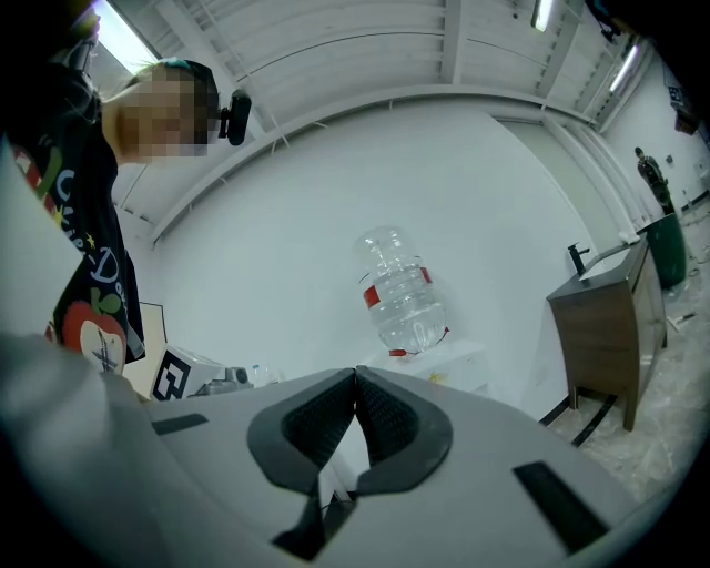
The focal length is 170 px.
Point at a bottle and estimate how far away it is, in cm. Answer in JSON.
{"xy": [407, 314], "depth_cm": 48.3}
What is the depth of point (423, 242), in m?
0.814
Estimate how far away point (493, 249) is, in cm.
73.7
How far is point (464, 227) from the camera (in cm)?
78.9
